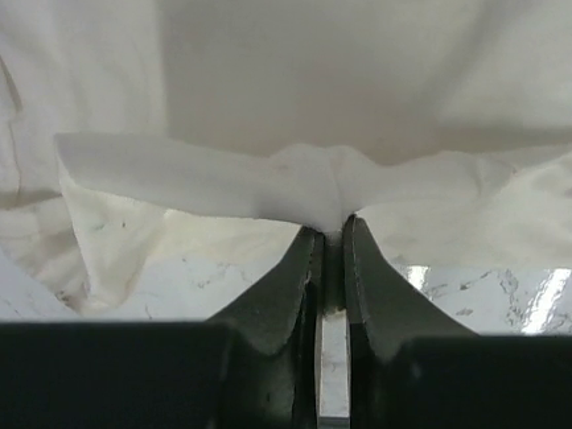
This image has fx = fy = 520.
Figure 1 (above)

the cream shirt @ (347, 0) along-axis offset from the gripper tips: 0.118 m.
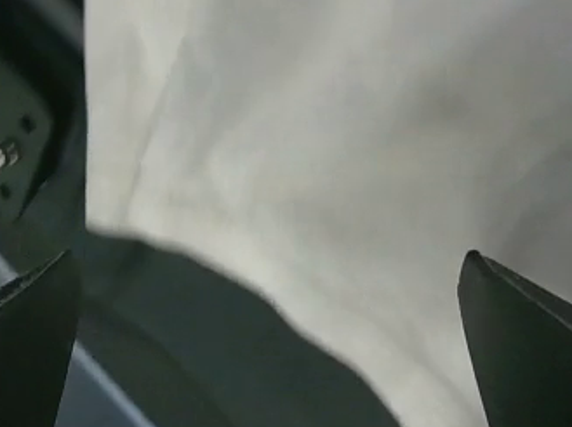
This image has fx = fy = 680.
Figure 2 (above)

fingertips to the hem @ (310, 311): 0.063 m.
